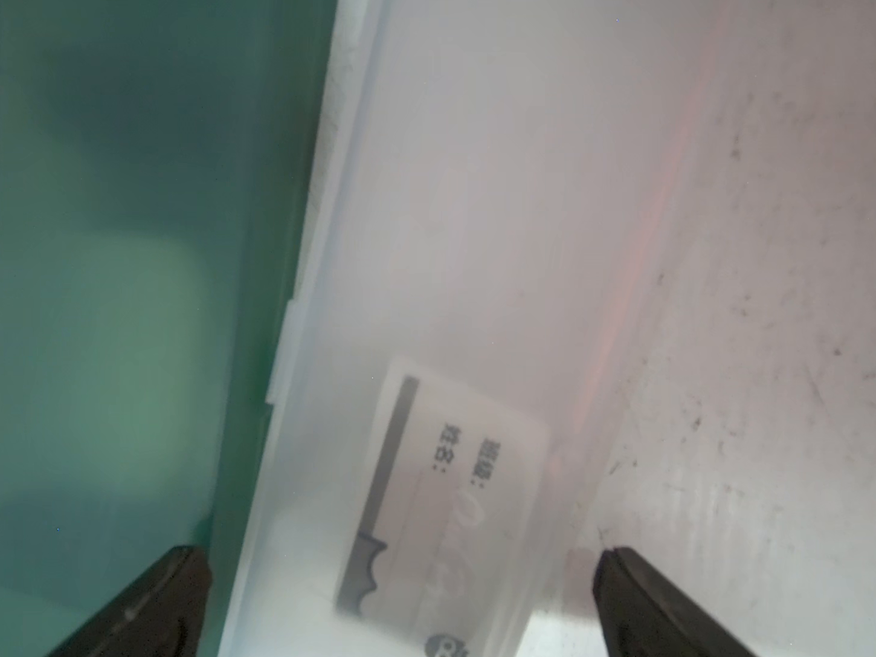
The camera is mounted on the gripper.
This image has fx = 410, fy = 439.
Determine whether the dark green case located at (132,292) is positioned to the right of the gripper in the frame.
no
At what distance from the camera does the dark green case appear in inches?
The dark green case has a depth from the camera of 3.9 inches.
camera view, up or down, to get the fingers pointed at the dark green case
As shown by the wrist cam, the gripper reaches the dark green case in aim by moving up.
